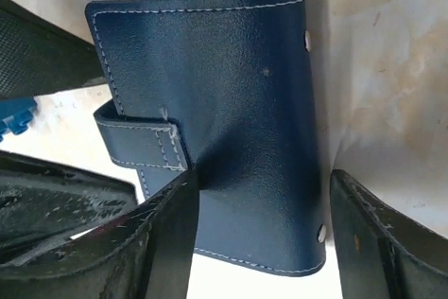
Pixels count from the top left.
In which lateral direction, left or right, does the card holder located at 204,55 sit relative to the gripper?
left

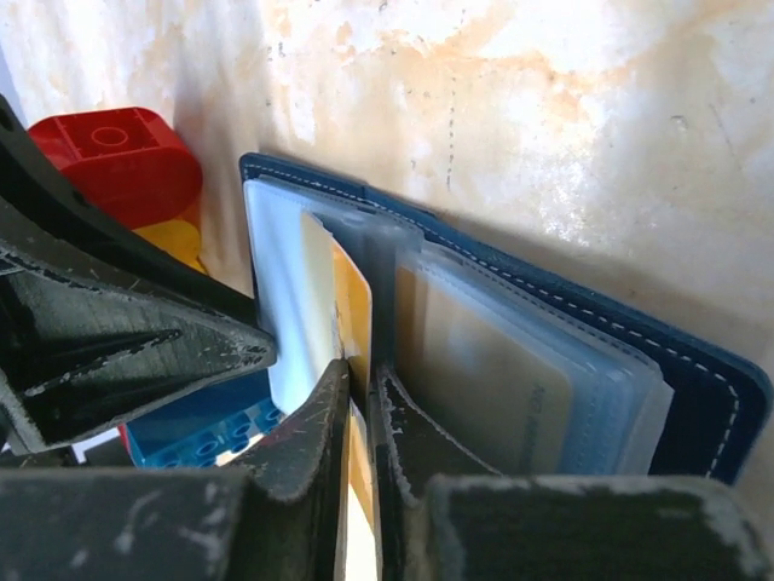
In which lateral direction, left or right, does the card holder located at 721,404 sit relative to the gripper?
right

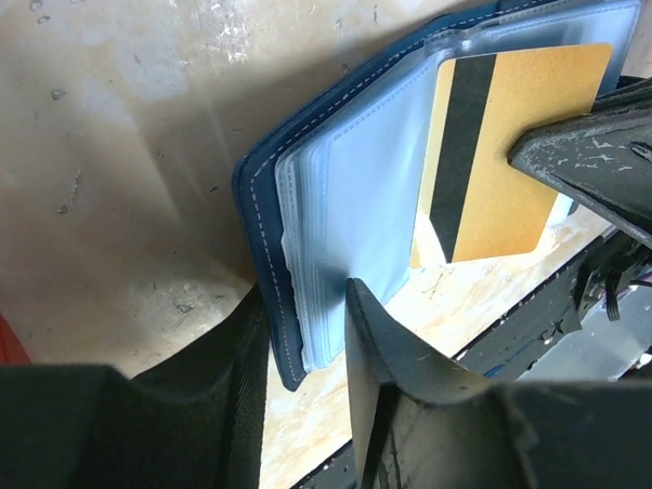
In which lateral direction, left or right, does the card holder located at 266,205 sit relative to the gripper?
left

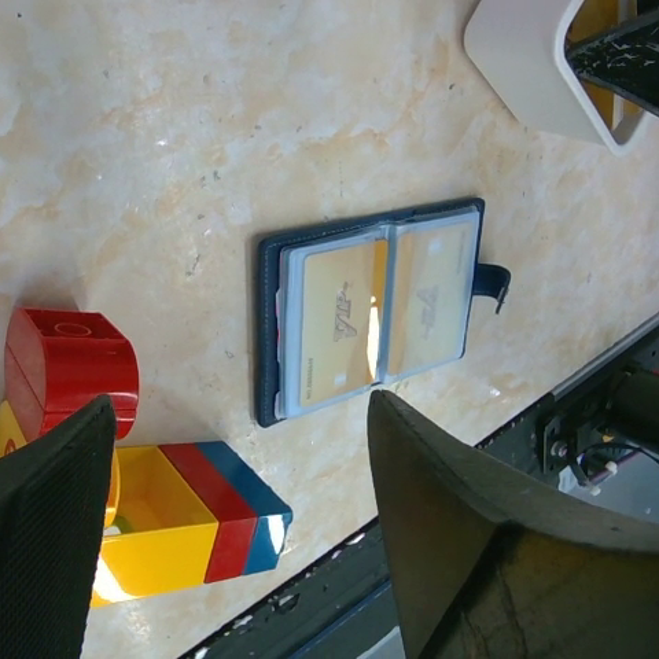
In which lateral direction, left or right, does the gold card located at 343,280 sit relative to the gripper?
right

